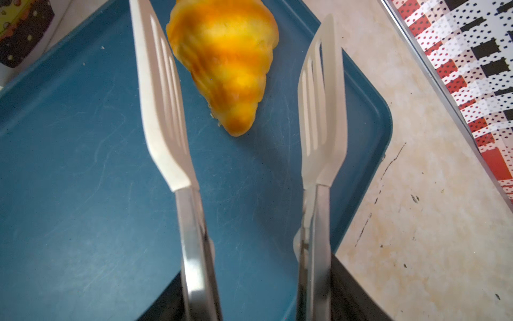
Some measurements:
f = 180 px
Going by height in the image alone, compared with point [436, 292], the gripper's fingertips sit higher.
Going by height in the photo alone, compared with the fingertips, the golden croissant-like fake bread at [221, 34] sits higher.
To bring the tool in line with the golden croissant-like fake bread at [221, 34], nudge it left.
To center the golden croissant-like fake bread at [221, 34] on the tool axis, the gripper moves 23 mm left and 102 mm up.
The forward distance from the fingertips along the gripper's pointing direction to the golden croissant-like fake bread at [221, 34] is 77 mm.
